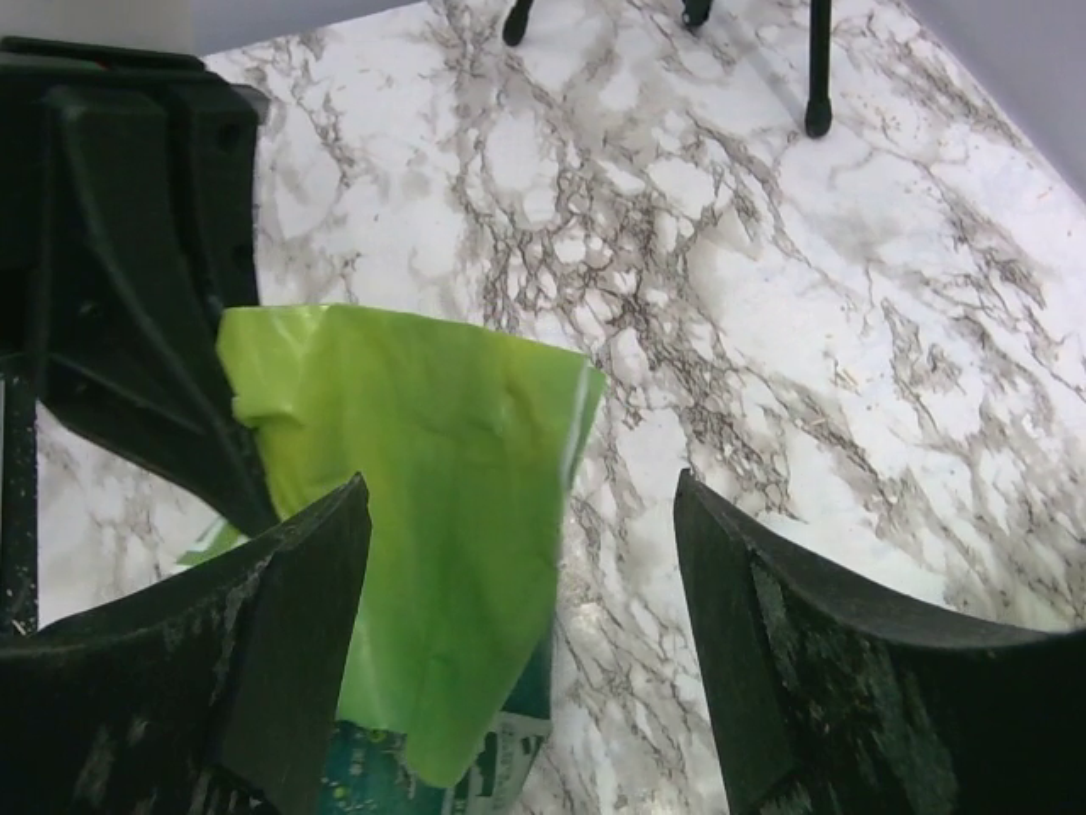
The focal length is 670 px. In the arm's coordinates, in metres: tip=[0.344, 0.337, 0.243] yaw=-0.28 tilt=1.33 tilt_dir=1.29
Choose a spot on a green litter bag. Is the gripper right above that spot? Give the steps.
Green litter bag: pixel (462, 423)
Going straight down, the gripper lands at: (521, 504)
Offset right in the image ≈ -0.014 m
Offset up in the image ≈ 0.021 m
Image right, in the arm's axes = (cos(yaw), sin(yaw)) = (cos(-0.28), sin(-0.28)) = (0.961, -0.276)
Image up, in the arm's axes = (-sin(yaw), cos(yaw)) = (0.276, 0.961)
Move = offset right * image right + offset up * image up = -0.014 * (0.961, -0.276) + 0.021 * (0.276, 0.961) = (-0.008, 0.024) m
Goal = tip + move = (0.344, 0.337) + (-0.008, 0.024) = (0.336, 0.361) m
Distance to move = sqrt((-0.008)^2 + 0.024^2) = 0.025 m
Lined up (within 0.02 m)? 0.025 >= 0.02, so no
